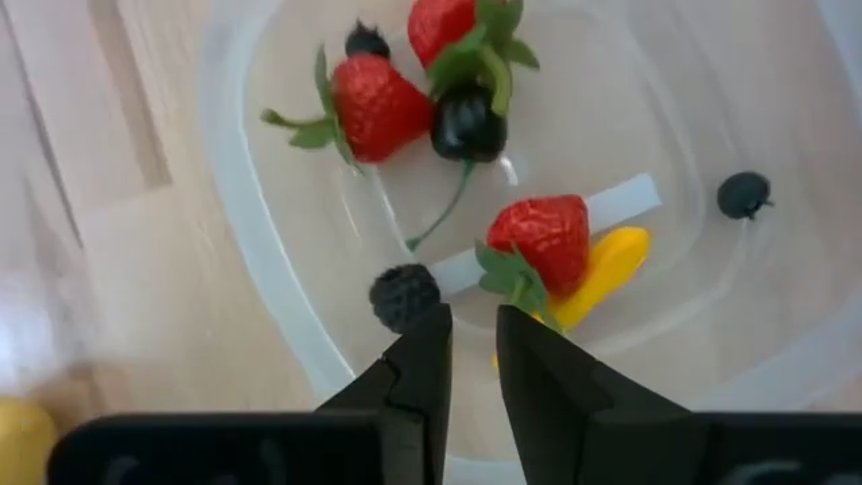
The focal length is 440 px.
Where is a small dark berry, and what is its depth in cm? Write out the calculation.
Pixel: (741, 196)
Edge pixels: (745, 171), (745, 217)
Size in the image = 217 - 171 = 46 px
Real size: about 1.5 cm
Depth = focal length * real size / size in the image = 440 * 1.5 / 46 = 14.3 cm
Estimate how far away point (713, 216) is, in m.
0.155
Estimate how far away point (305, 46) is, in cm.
16.1
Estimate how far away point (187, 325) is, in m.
0.169
